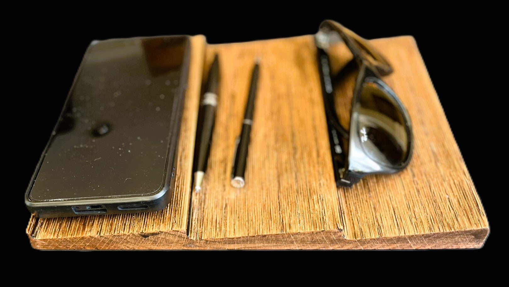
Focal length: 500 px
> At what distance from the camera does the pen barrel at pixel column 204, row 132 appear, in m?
~0.32 m
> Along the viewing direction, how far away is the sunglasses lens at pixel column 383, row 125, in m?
~0.32 m
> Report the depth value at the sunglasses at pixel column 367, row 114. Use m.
~0.32 m
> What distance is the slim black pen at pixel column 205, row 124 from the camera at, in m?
~0.33 m
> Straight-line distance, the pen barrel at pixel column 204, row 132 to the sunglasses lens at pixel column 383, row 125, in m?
~0.11 m
